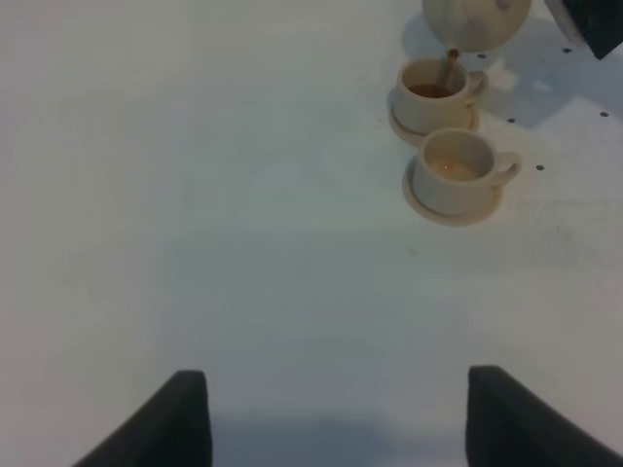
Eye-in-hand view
<question>vertical gripper-frame offset to the handle at <479, 78>? No need to be exact.</question>
<answer>Up: 1 centimeter</answer>
<question>If the hand keeps moving straight where it points, how far until the fingertips are level with the handle at <479, 78>? No need to be exact.</question>
<answer>Roughly 35 centimeters</answer>
<question>left/right distance from the fingertips to the handle at <479, 78>
No need to be exact.</question>
<answer>Right: 12 centimeters</answer>
